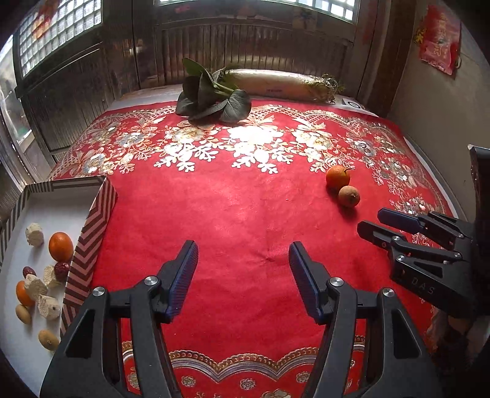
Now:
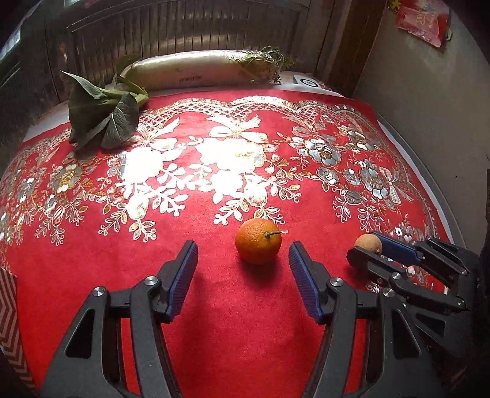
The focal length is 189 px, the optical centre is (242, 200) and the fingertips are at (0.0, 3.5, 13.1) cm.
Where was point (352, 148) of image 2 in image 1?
[384, 150]
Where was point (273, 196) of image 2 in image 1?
[339, 164]
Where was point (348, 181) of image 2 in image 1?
[381, 166]
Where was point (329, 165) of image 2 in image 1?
[369, 156]
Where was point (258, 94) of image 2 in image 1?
[321, 109]
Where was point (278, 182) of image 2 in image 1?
[341, 159]
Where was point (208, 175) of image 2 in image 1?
[302, 148]
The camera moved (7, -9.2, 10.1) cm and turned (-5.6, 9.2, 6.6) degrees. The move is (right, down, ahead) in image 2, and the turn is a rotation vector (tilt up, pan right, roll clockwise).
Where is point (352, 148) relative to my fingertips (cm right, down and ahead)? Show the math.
Match in image 1: (384, 150)
Lens distortion: too large to triangulate
Depth by eye ~ 23.4 cm
Right of the camera ~ 16.0 cm
Down from the camera ~ -7.5 cm
From the fingertips = (right, down, depth) - fingertips = (16.0, -7.5, 23.4) - (0.0, 3.5, 13.1) = (16.0, -11.0, 10.3) cm
Would the fingertips close on that exact spot? no
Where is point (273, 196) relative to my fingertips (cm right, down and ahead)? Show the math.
Match in image 1: (339, 164)
Lens distortion: too large to triangulate
Depth by eye ~ 17.1 cm
Right of the camera = (x - centre x) * depth / focal length = (273 - 242) * 17.1 / 189 = 2.8 cm
Down from the camera = (y - centre y) * depth / focal length = (196 - 200) * 17.1 / 189 = -0.4 cm
From the fingertips = (right, down, depth) - fingertips = (2.8, -0.4, 17.1) - (0.0, 3.5, 13.1) = (2.8, -3.9, 4.0) cm
Would the fingertips close on that exact spot? no
